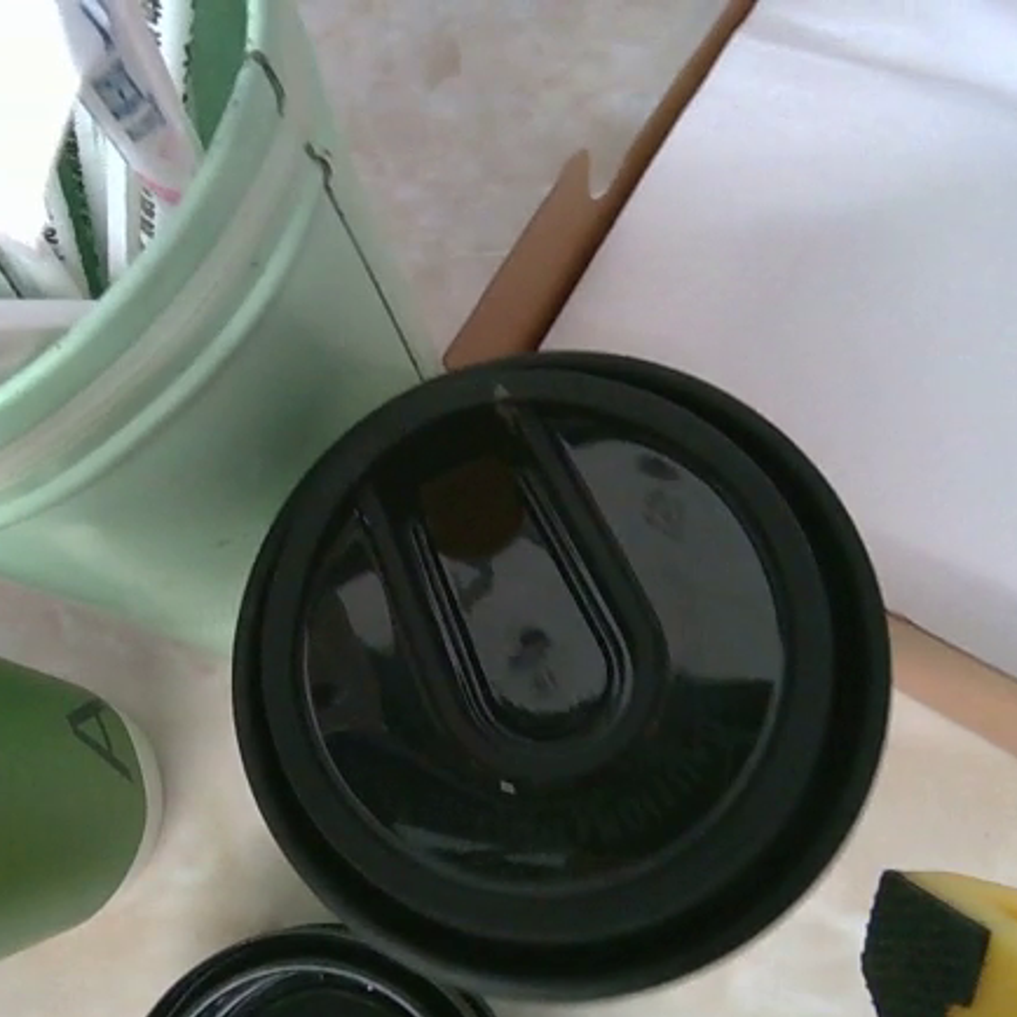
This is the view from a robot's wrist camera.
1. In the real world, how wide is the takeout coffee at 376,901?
8.5 cm wide.
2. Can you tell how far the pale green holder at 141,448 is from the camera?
That's 11.8 cm.
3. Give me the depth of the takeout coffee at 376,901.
About 12.0 cm from the camera.
